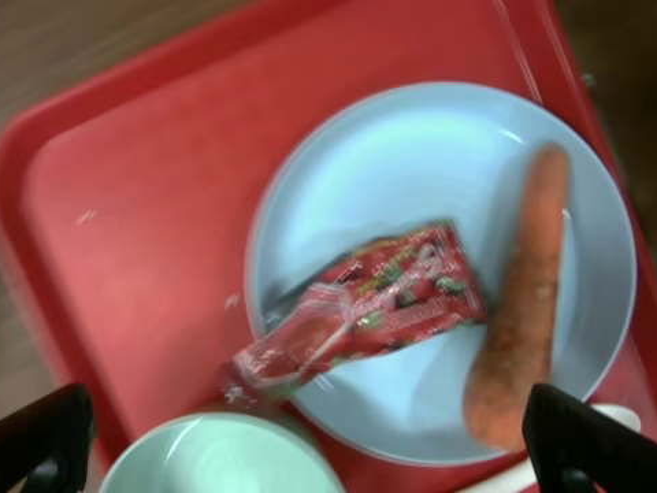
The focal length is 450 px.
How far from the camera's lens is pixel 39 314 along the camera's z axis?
0.741 feet

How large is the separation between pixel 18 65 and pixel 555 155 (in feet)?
0.93

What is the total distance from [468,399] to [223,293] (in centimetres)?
13.4

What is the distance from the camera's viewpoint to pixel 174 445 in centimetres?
23.7

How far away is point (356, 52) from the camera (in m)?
0.23

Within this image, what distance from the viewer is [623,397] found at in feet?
0.79

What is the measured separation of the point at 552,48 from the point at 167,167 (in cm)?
20.2

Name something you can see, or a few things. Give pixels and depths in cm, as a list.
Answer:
- red tray (134, 206): 23.4 cm
- empty bowl (233, 459): 24.1 cm
- wrapper (362, 314): 21.9 cm
- carrot (519, 322): 20.6 cm
- plate (423, 163): 23.1 cm

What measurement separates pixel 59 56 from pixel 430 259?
0.737 ft

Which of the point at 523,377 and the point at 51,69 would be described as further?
the point at 51,69

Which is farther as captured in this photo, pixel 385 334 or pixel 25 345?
pixel 25 345

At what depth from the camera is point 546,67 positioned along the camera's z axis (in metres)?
0.22

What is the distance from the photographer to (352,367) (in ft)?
0.78

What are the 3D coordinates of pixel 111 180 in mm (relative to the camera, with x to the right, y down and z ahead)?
(-116, -35, 233)

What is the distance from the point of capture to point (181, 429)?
23.2 cm

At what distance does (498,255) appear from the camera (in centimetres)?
22.9

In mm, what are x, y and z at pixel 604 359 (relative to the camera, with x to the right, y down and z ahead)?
(133, 55, 217)
